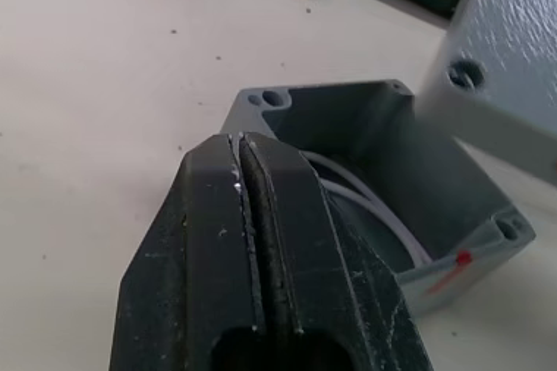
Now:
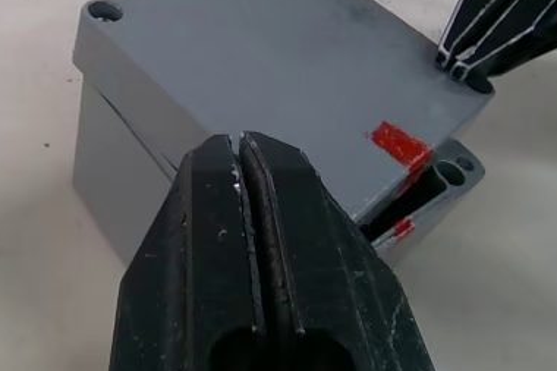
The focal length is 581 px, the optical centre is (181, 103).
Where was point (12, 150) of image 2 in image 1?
[150, 145]
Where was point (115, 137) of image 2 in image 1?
hidden
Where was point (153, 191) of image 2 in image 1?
hidden
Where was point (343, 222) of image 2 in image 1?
on the gripper
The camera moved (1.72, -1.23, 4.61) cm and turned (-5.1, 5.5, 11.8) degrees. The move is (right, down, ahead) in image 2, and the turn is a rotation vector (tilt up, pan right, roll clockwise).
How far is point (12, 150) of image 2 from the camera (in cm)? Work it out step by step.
Same point in image 1: (150, 145)
Lens distortion: small
Corrected for the turn = (150, 145) rotated by (5.1, -5.5, -11.8) degrees = (98, 105)
Disparity in x = 98 - 12 = 86 px
Pixels from centre = 98 - 181 = -83 px
Depth = (focal length · move right - pixels from centre · move ahead) / disparity = (581 · 1.72 - (-83) · 4.61) / 86 = (999.32 - (-382.63)) / 86 = 1381.95 / 86 = 16.1 cm
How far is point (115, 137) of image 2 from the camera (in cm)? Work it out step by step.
Same point in image 1: hidden, so can't triangulate
Depth ≈ 12.8 cm
